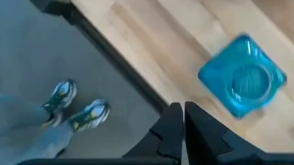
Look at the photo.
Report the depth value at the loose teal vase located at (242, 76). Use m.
0.206 m
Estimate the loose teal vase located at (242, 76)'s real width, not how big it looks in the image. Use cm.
6.6 cm
